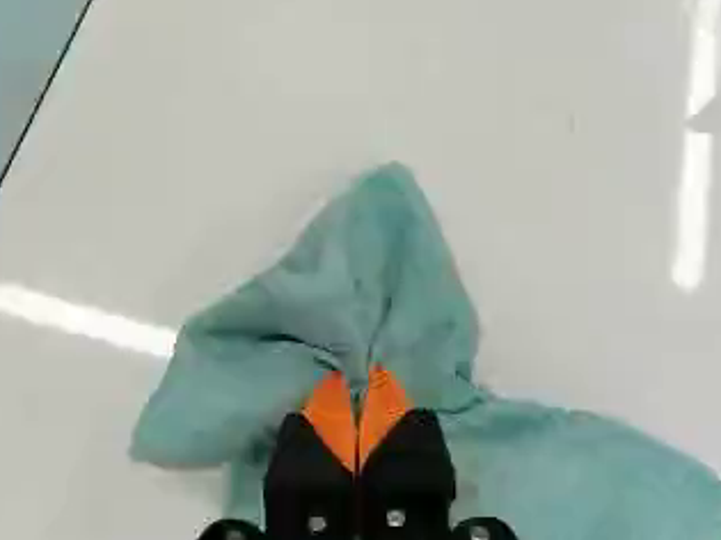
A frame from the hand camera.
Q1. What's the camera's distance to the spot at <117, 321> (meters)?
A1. approximately 0.234 m

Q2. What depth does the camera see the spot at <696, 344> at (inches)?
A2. approximately 9.7 in

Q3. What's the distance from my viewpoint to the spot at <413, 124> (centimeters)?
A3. approximately 28.0 cm

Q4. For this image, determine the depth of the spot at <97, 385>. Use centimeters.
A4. approximately 22.3 cm

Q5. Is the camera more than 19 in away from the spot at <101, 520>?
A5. no

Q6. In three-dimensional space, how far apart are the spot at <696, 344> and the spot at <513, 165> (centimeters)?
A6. approximately 11.7 cm

